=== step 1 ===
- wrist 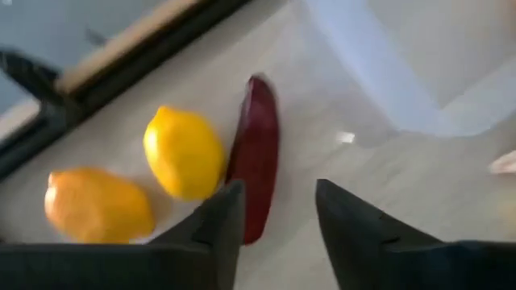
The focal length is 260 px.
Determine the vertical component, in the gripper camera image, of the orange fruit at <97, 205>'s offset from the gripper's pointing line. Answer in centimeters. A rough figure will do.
down: 4 cm
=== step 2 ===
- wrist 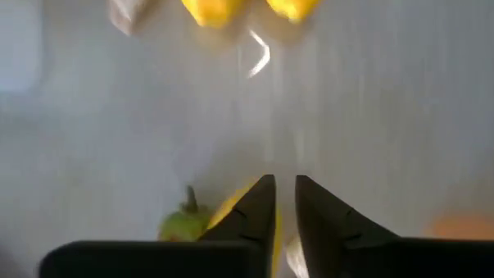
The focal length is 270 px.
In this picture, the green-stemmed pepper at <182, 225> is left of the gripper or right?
left
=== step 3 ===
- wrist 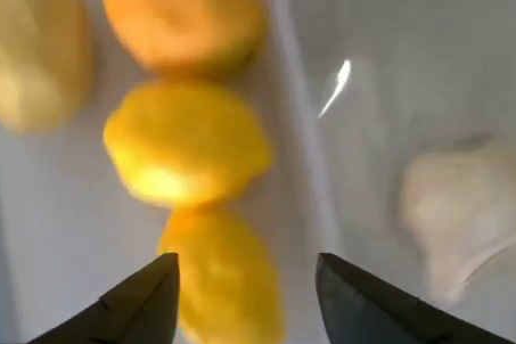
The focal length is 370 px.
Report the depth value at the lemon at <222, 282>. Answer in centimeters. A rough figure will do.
13 cm
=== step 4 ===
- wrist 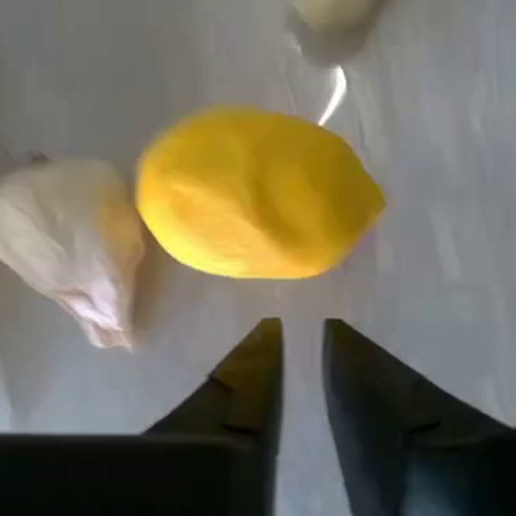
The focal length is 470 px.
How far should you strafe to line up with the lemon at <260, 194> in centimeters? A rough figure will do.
left: 1 cm
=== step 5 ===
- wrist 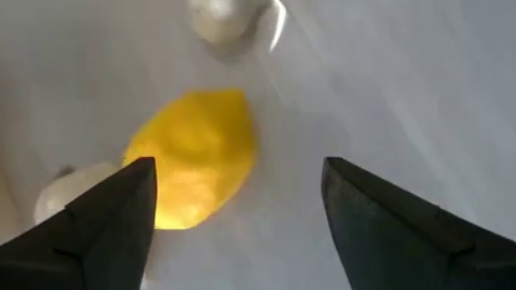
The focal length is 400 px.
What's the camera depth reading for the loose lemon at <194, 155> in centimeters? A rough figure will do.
16 cm
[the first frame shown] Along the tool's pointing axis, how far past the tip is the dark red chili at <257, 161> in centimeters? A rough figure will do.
7 cm
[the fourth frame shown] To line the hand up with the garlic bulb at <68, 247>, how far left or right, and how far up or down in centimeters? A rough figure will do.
left: 7 cm / up: 1 cm
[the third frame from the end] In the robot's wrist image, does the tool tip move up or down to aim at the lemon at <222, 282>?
down
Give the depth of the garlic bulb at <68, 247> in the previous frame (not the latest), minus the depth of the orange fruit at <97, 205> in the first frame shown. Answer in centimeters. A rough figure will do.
-4 cm
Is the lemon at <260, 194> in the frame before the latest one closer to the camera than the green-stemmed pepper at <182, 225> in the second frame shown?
yes
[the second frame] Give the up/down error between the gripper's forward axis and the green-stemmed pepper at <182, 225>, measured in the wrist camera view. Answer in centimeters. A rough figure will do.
down: 5 cm
